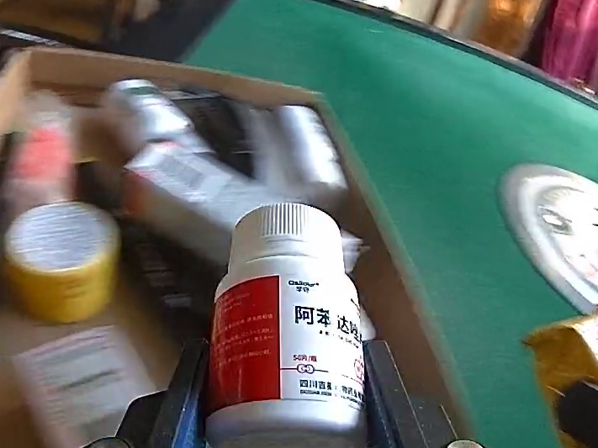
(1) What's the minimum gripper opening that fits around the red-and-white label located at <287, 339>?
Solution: roughly 0.031 meters
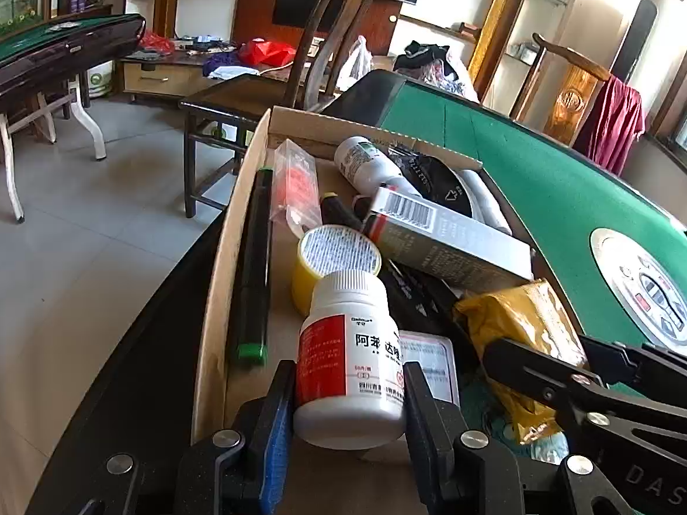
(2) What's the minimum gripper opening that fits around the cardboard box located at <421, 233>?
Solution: roughly 0.036 meters
